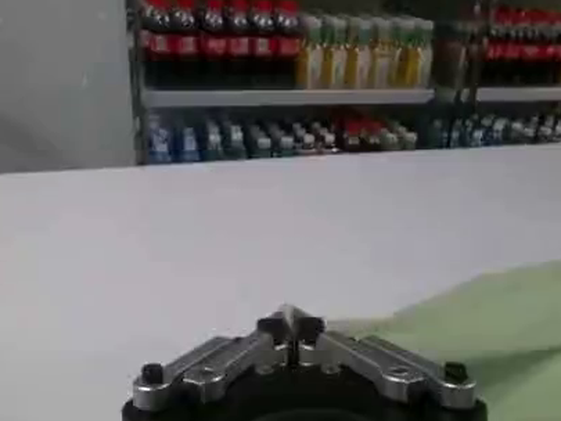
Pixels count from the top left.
Can you tell how far point (351, 150) is from the camera? Answer in a sentence.
=> I'd say 1465 mm.
please estimate depth for point (312, 135)
Answer in a sentence.
=> Point (312, 135) sits about 1509 mm away.
In this picture, how far from the camera is point (50, 362)? Tell me briefly.
=> 264 mm from the camera.
